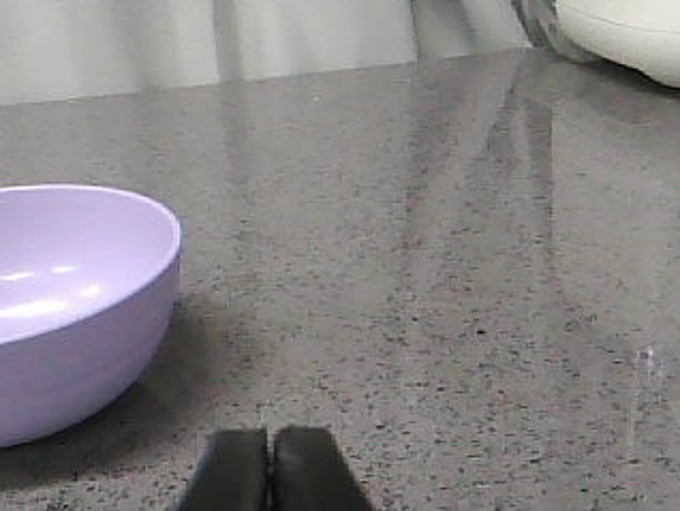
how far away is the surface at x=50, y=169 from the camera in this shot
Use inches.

About 24.3 inches

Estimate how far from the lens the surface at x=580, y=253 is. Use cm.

About 47.1 centimeters

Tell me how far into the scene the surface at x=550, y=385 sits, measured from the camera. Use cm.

About 37.0 centimeters

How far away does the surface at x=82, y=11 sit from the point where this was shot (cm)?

About 75.4 centimeters

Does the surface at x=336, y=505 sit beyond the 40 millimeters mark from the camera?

Yes

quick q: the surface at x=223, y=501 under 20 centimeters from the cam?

Yes

